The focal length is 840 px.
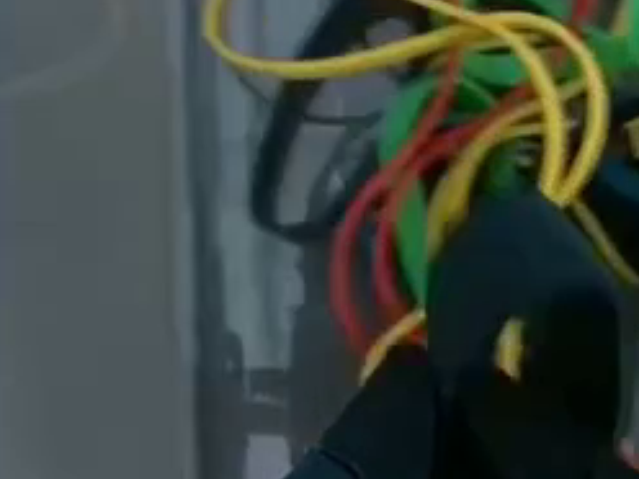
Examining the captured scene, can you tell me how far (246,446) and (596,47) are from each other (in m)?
0.100

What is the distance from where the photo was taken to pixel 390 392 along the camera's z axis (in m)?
0.089

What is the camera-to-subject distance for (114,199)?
17.2 centimetres

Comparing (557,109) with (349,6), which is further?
(349,6)

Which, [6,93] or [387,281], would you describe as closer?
[387,281]

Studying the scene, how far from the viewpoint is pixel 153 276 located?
17.0cm

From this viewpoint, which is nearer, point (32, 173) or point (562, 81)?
point (562, 81)

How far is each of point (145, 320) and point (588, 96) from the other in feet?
0.312

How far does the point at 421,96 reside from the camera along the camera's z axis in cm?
14.8

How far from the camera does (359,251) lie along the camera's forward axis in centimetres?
16.4

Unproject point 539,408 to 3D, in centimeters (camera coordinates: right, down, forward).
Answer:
(2.3, 1.7, 8.5)

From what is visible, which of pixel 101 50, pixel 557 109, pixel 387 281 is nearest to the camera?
pixel 557 109

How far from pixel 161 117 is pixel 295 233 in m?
0.036

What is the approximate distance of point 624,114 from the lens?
0.482 ft

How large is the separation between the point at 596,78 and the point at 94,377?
0.364ft

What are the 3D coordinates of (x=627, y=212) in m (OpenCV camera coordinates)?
(0.054, -0.005, 0.143)

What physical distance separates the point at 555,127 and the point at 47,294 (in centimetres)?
10.5

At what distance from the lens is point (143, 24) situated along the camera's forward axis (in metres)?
0.173

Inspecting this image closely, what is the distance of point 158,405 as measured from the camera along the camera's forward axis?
6.62 inches

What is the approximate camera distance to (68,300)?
171mm

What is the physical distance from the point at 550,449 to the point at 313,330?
0.312ft

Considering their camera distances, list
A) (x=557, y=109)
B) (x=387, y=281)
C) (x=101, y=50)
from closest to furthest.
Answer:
(x=557, y=109) < (x=387, y=281) < (x=101, y=50)

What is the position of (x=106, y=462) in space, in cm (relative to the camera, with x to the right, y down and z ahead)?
(-4.2, 4.5, 16.8)
